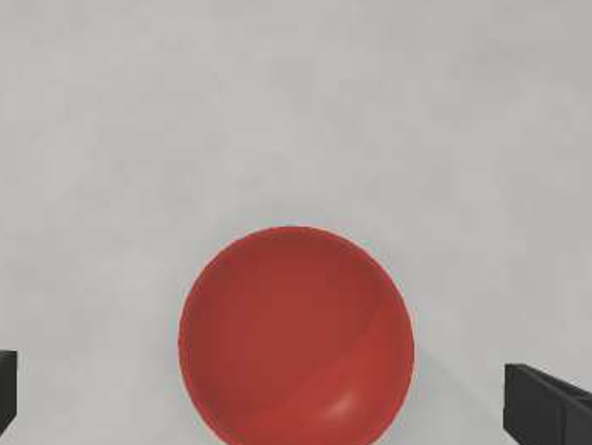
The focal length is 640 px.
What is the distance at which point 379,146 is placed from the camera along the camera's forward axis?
0.45 m

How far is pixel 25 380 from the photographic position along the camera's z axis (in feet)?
1.34

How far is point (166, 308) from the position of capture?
42.0 centimetres

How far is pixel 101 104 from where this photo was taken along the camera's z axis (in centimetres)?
45.0

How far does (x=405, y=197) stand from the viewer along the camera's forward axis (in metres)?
0.44

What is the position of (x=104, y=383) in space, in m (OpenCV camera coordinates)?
(-0.122, 0.102, 0.409)

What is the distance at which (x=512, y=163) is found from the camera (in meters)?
0.45

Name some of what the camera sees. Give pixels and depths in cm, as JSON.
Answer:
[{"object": "bowl", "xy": [296, 348], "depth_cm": 41.3}]

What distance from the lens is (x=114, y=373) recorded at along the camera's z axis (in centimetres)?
41.1

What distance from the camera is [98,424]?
40.4cm

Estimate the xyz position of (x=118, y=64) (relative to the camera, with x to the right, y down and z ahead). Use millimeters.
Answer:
(-131, -117, 457)
